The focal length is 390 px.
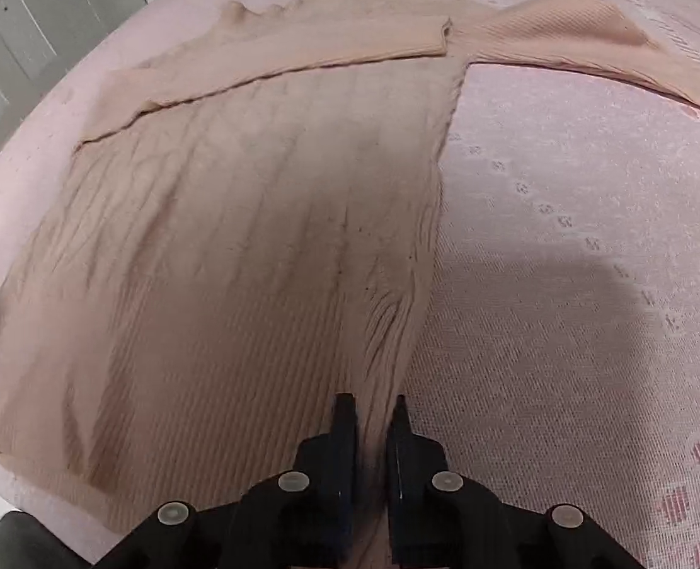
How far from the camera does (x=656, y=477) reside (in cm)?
8.7

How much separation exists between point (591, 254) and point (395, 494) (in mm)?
123

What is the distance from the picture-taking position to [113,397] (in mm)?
144

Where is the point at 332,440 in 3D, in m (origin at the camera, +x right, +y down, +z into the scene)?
(-0.005, 0.040, 0.094)

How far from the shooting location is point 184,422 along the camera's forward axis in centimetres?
13.3

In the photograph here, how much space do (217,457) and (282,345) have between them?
0.158 ft

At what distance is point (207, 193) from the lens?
198 mm

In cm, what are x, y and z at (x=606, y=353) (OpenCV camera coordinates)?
(9.1, 2.4, 11.5)

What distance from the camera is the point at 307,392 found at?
0.130 metres

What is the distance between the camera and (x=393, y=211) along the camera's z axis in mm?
166

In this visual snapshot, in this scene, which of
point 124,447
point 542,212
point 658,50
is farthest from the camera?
point 658,50

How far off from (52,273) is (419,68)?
0.951 ft

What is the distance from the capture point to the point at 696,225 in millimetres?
131

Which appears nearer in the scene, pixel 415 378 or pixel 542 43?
pixel 415 378

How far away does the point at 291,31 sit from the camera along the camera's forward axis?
0.305 metres

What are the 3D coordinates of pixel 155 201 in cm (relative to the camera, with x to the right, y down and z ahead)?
(-11.7, -5.1, 21.0)

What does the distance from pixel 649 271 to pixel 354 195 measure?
0.444 feet

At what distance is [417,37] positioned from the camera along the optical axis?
9.94 inches

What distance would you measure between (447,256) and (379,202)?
4.0 centimetres

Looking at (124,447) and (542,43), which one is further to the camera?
(542,43)

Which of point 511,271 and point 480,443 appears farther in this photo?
point 511,271

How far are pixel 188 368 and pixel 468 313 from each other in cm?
11.1

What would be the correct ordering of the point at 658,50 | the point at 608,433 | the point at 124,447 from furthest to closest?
1. the point at 658,50
2. the point at 124,447
3. the point at 608,433
